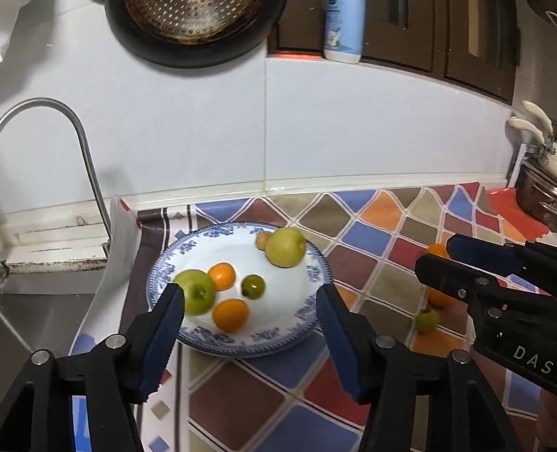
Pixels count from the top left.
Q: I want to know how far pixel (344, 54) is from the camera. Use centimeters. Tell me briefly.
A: Seen from the camera, pixel (344, 54) lies at a depth of 34.6 centimeters.
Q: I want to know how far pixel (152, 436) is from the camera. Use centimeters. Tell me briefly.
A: Seen from the camera, pixel (152, 436) lies at a depth of 16.3 centimeters.
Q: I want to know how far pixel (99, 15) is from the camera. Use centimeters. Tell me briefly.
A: Seen from the camera, pixel (99, 15) lies at a depth of 21.5 centimeters.
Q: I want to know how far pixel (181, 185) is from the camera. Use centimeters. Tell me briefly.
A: Seen from the camera, pixel (181, 185) lies at a depth of 39.2 centimeters.
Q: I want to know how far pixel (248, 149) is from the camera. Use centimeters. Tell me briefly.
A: Seen from the camera, pixel (248, 149) lies at a depth of 38.9 centimeters.
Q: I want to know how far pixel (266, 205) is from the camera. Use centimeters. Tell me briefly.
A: Seen from the camera, pixel (266, 205) lies at a depth of 41.2 centimeters.
